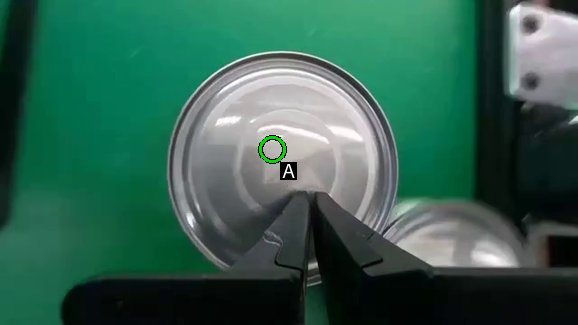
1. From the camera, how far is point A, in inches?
Its depth is about 4.4 inches.
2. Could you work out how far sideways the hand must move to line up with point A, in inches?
Should be 0.6 inches to the left.
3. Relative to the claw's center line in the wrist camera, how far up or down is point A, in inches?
You need 0.8 inches up.
